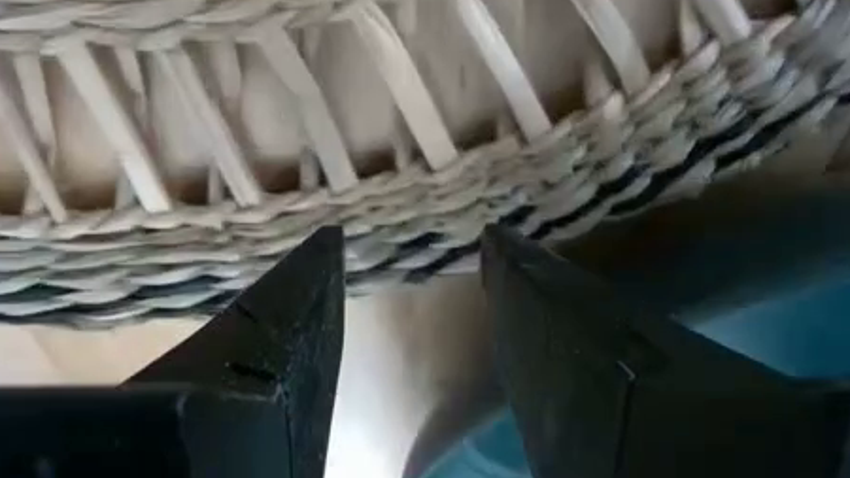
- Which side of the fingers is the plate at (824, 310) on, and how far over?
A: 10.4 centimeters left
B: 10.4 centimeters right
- B
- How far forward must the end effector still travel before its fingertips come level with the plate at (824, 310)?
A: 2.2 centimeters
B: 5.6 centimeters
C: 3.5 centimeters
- C
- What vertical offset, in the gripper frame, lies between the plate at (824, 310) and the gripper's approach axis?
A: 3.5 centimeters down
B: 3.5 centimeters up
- A
